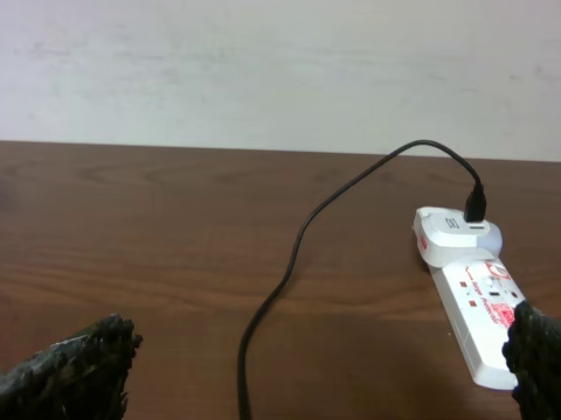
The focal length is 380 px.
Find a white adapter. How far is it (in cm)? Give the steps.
Location: (459, 245)
Endpoints: (444, 307), (511, 279)
Span in the image = sqrt((511 - 444)**2 + (307 - 279)**2) = 73 px
True span ~ 6.4 cm
Distance from the camera = focal length * true span / span in the image = 380 * 6.4 / 73 = 33.3 cm
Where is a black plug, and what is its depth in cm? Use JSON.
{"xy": [475, 208], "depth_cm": 33.6}
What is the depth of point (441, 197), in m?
0.500
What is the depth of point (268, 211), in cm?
45.9
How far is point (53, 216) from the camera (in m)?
0.435
